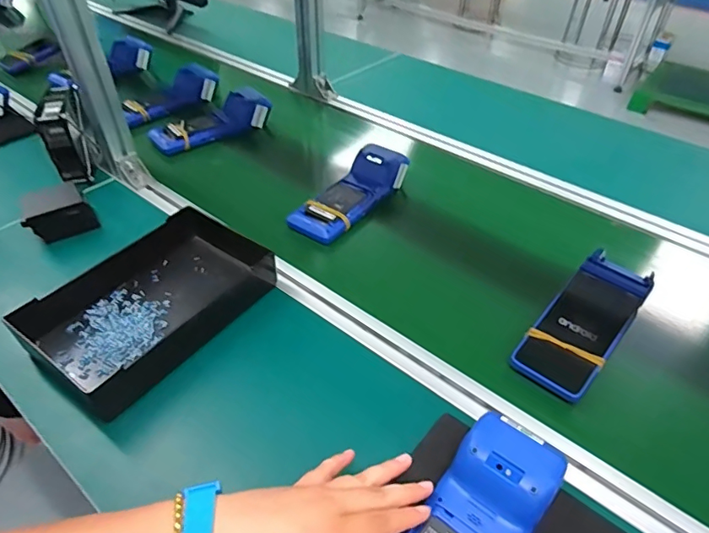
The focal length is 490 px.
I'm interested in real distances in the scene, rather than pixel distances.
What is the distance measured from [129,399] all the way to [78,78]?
50.3 cm

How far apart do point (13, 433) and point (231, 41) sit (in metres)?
1.282

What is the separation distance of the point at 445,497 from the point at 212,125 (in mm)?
768

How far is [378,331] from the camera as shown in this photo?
1.957 ft

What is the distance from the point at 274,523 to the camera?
1.113ft

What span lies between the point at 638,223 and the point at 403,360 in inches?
16.82

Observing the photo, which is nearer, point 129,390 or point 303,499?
point 303,499

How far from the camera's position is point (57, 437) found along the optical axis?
462 mm

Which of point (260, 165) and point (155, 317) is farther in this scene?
point (260, 165)

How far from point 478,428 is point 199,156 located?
2.277 ft

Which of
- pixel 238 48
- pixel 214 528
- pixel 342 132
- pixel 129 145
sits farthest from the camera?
pixel 238 48

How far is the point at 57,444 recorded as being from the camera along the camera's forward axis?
0.458m

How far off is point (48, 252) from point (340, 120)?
27.41 inches

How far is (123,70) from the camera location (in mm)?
1176

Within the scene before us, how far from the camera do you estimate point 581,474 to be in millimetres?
470

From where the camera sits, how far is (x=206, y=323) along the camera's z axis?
0.548 metres

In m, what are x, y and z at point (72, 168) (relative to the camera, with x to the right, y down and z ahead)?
(-0.444, -0.153, 0.790)

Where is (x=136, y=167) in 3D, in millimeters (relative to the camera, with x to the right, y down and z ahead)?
(-353, -159, 812)

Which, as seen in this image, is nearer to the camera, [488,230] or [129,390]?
[129,390]

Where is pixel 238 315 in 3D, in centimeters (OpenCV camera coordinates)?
(-14.0, 6.0, 59.4)

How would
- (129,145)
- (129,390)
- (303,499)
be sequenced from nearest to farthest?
(303,499)
(129,390)
(129,145)

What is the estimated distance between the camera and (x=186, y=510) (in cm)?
33.5

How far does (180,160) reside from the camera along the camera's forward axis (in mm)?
871
